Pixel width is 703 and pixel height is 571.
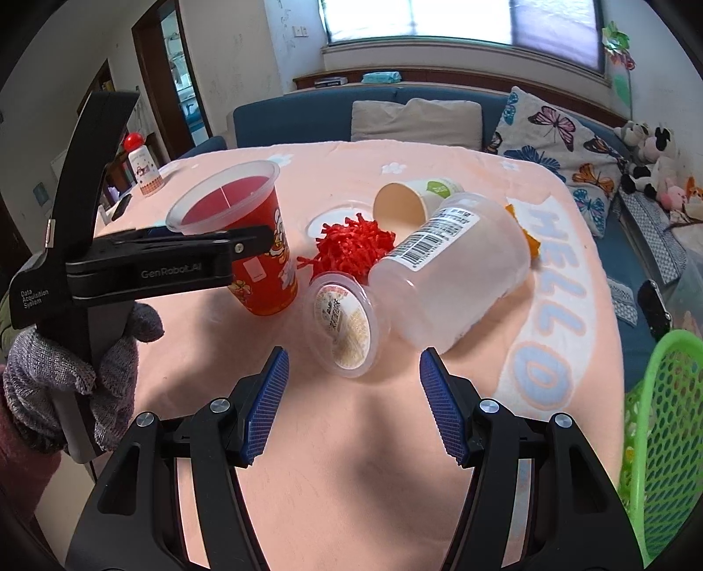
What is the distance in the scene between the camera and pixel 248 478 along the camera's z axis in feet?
0.446

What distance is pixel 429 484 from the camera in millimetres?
126

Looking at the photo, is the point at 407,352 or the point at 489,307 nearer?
the point at 489,307

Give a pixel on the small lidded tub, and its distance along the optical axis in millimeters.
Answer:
(345,323), 171 millimeters

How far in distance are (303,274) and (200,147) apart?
1.681 m

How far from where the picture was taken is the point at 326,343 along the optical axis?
189mm

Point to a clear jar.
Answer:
(453, 272)

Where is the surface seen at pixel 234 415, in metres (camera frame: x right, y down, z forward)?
(-0.038, 0.042, 0.072)

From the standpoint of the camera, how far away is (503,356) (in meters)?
0.177

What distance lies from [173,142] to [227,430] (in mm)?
2994

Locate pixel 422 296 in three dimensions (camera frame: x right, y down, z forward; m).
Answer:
(0.038, 0.007, 0.147)

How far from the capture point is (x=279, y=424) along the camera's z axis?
164 millimetres

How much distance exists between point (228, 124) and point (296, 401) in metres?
1.877

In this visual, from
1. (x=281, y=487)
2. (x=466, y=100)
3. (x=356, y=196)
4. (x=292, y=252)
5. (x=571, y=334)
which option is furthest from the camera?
(x=466, y=100)

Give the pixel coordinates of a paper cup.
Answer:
(413, 200)

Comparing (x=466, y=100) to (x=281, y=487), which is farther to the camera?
(x=466, y=100)

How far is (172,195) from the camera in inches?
20.10

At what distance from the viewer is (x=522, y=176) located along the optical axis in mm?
362

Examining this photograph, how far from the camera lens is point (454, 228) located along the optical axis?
16.0 cm

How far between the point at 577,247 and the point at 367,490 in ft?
1.093
